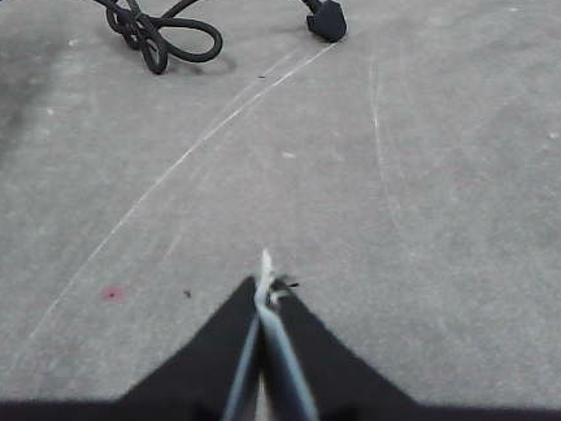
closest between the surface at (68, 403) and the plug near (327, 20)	surface at (68, 403)
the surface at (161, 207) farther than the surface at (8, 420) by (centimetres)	28.3
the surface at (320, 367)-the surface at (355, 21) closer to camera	surface at (320, 367)
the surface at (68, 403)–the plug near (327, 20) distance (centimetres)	51.3
